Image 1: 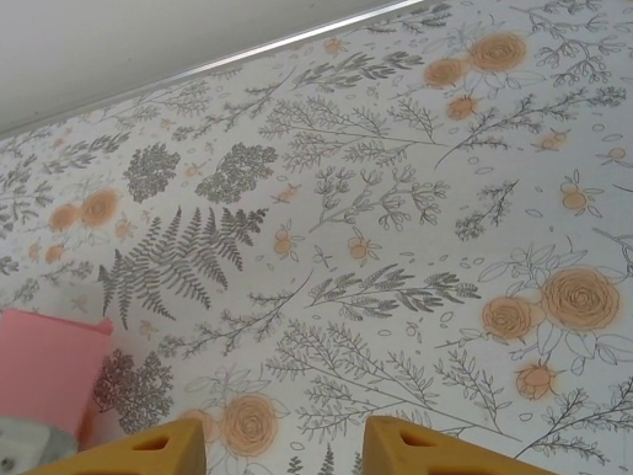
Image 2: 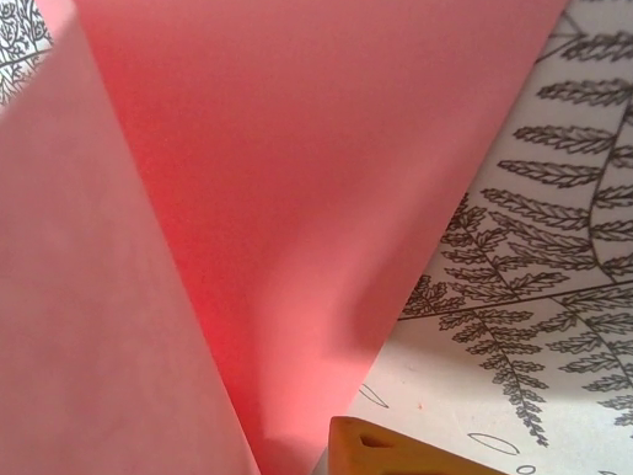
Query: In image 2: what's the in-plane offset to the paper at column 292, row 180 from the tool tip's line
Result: Right by 0.1 in; up by 1.9 in.
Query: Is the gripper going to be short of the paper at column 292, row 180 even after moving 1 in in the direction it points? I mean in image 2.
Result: Nope.
